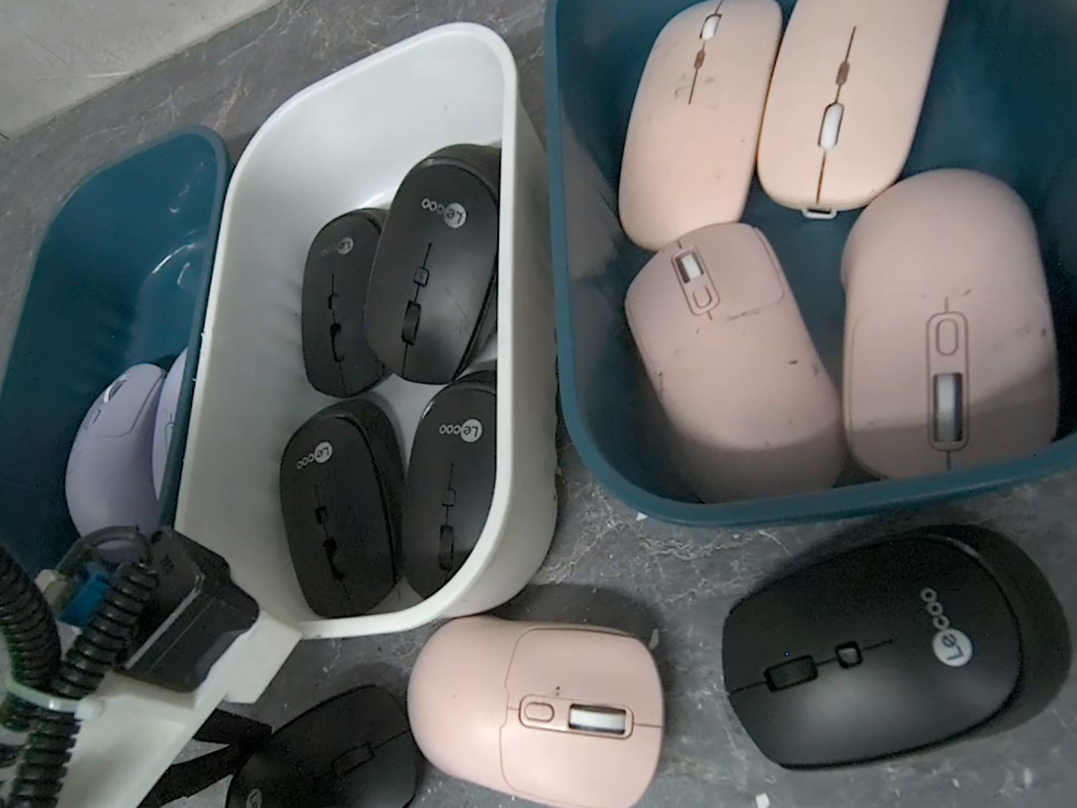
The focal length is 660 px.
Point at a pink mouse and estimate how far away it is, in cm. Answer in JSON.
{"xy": [538, 719], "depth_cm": 22.6}
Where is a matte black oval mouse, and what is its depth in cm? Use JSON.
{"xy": [342, 473], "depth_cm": 29.5}
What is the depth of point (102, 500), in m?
0.36
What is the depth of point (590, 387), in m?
0.22
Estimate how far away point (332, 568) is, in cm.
29.3
